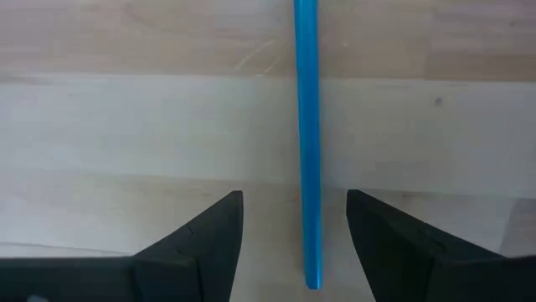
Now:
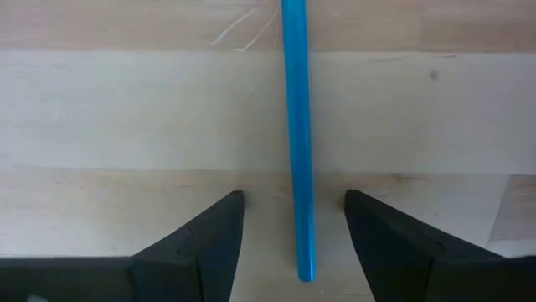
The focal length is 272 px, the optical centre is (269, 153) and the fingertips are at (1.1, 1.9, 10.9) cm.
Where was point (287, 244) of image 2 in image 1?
[296, 252]
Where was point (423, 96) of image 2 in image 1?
[428, 120]
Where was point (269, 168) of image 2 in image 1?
[281, 180]
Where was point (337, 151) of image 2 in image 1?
[346, 167]
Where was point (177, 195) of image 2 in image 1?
[197, 202]
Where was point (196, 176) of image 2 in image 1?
[215, 185]
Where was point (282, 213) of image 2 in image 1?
[292, 222]
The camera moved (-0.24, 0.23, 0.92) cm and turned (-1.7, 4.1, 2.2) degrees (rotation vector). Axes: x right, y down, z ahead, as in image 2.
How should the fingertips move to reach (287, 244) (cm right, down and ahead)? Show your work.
In image 1: (296, 252)
Lens distortion: small
Corrected for the turn = (296, 252) rotated by (1.7, -4.1, -2.2) degrees = (280, 242)
Parallax in x = 280 - 287 = -7 px, too small to triangulate
Depth by eye ≈ 11.0 cm
Right of the camera = (x - centre x) × depth / focal length = (287 - 269) × 11.0 / 272 = 0.7 cm
Down from the camera = (y - centre y) × depth / focal length = (244 - 153) × 11.0 / 272 = 3.7 cm
From the fingertips = (right, down, depth) - fingertips = (0.7, 3.7, 11.0) - (1.1, 1.9, 10.9) = (-0.4, 1.8, 0.1) cm
Is that point where the fingertips would close? maybe
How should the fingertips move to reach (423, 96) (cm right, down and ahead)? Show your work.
In image 1: (428, 120)
Lens distortion: small
Corrected for the turn = (428, 120) rotated by (1.7, -4.1, -2.2) degrees = (402, 108)
Parallax in x = 402 - 423 = -21 px
Pixels from centre = 402 - 269 = 133 px
Depth = (focal length × move right - pixels from centre × move ahead) / parallax = (272 × (-0.24) - 133 × 0.92) / (-21) = (-65.28 - 122.36) / (-21) = -187.64 / (-21) = 8.9 cm
Right of the camera = (x - centre x) × depth / focal length = (423 - 269) × 8.9 / 272 = 5.0 cm
Down from the camera = (y - centre y) × depth / focal length = (96 - 153) × 8.9 / 272 = -1.9 cm
From the fingertips = (right, down, depth) - fingertips = (5.0, -1.9, 8.9) - (1.1, 1.9, 10.9) = (3.9, -3.8, -2.0) cm
Is that point where the fingertips would close? no
